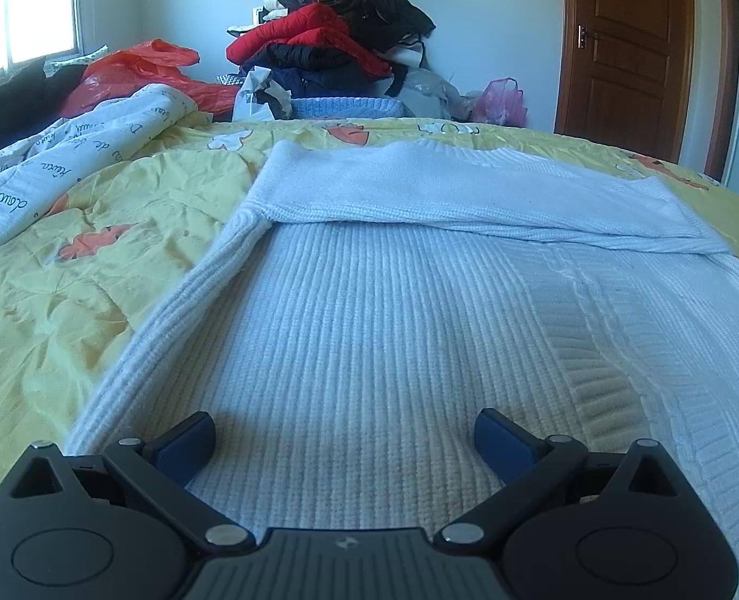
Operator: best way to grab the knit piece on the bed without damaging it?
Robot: Pinch a folded edge gently with both layers in the grip, and lift slowly so the knit doesn't stretch or snag.
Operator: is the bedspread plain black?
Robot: No, it's yellow with a pattern.
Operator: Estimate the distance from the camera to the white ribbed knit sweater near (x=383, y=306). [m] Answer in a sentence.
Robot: The white ribbed knit sweater near (x=383, y=306) sits about 0.200 m away.
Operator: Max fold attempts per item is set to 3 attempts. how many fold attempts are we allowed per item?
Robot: The limit is 3 attempts per item.
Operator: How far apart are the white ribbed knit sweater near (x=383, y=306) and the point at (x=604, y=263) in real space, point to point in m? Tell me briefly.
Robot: It's about 0.170 m.
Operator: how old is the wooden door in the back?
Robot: Can't tell the door's age from a photo.
